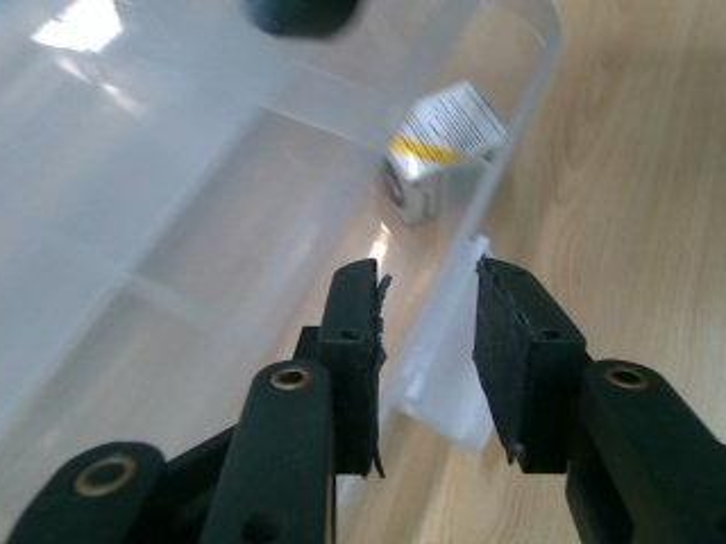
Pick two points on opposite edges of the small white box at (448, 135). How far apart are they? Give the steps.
Physical size ≈ 6.8 cm
Edge pixels: (390, 194), (484, 101)
Apparent size = sqrt((484 - 390)^2 + (194 - 101)^2) = 132 px
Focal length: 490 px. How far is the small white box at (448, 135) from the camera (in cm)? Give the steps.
Distance from the camera = focal length * physical size / apparent size = 490 * 6.8 / 132 = 25.2 cm
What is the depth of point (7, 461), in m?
0.247
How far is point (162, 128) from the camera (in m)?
0.332
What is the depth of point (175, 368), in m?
0.261
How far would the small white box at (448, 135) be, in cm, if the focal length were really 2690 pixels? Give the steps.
Distance from the camera = focal length * physical size / apparent size = 2690 * 6.8 / 132 = 138.6 cm
